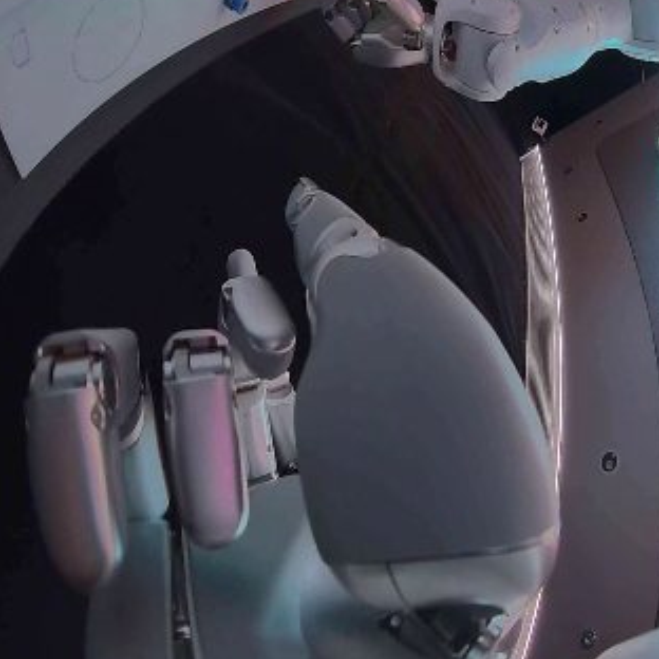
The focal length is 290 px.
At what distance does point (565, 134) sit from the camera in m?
2.082

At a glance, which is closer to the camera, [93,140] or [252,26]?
[93,140]

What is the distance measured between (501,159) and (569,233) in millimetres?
837

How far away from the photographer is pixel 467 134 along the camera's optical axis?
5.582 feet

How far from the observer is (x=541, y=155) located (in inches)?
89.61

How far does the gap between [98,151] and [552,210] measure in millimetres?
2737

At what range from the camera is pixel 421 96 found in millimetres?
1376

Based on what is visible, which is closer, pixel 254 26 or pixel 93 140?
pixel 93 140

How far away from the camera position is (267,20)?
0.315 meters

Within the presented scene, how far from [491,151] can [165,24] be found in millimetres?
2506

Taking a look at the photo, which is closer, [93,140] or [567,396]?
[93,140]

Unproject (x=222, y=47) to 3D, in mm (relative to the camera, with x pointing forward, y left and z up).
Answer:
(282, 139, 292)

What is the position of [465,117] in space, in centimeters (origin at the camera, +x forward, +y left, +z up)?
(174.2, -102.2, 124.7)

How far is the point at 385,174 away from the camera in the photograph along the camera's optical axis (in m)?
1.061

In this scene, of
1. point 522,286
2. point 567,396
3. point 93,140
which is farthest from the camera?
point 522,286

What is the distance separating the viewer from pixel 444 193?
4.372 feet

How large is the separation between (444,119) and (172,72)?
1760mm

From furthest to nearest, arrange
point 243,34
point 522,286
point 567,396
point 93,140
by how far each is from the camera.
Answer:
point 522,286, point 567,396, point 243,34, point 93,140

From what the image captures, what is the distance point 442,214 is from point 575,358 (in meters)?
1.011

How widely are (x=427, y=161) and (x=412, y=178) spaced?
0.666 ft

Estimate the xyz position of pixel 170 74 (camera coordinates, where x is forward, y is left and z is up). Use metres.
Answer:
(0.236, 0.178, 0.224)

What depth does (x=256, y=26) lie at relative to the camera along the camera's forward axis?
0.305m

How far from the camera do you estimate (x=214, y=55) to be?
0.920 ft
